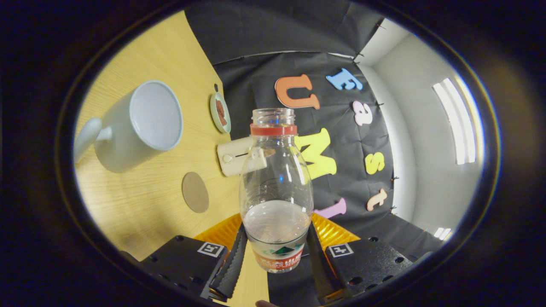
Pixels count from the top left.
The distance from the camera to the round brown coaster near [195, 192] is 23.5 centimeters.
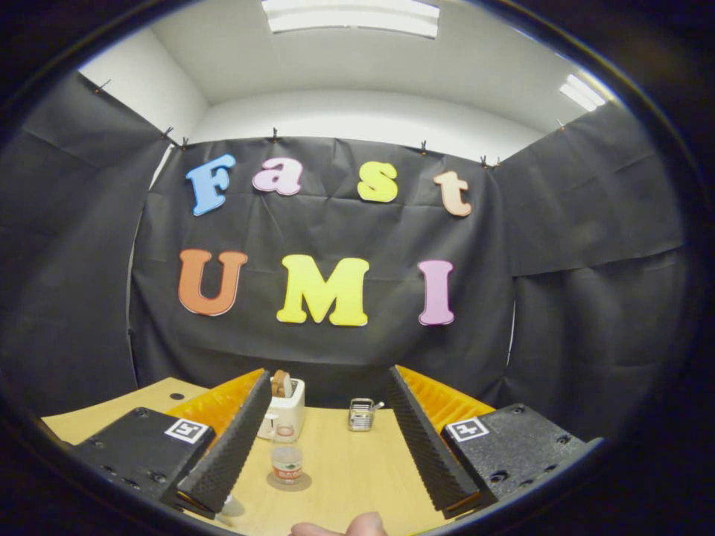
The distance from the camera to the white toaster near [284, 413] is 47.7 centimeters.
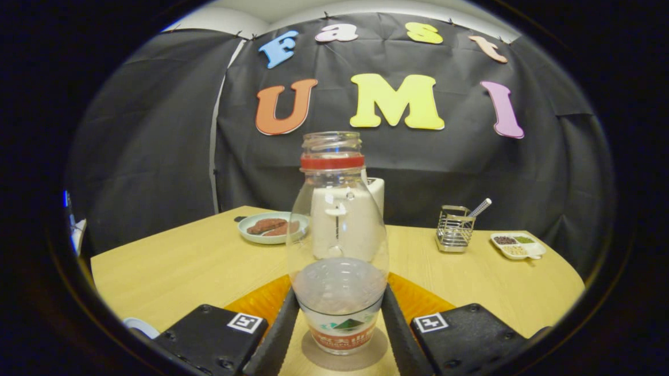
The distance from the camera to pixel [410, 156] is 56.4 centimeters.
